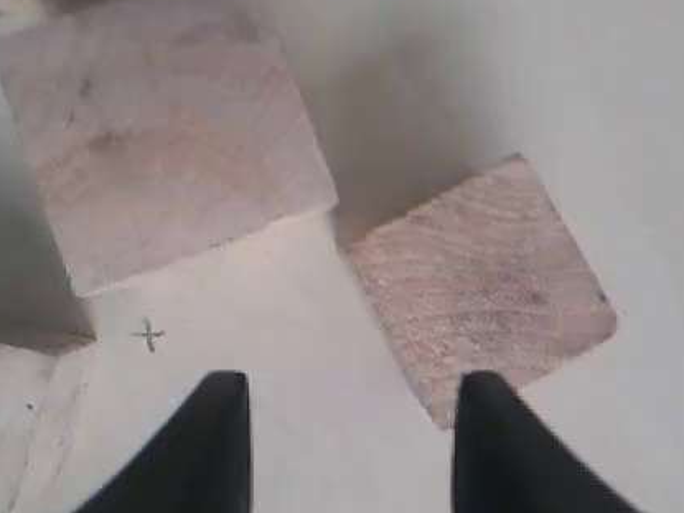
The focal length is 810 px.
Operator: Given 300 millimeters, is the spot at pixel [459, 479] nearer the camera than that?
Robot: Yes.
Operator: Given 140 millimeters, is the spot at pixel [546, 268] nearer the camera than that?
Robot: No.
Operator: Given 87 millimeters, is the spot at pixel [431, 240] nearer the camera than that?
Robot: No.
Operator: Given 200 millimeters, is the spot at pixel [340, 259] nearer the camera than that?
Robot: No.
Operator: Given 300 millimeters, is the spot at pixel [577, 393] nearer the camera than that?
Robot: Yes.
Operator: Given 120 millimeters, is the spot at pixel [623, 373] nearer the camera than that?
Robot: No.
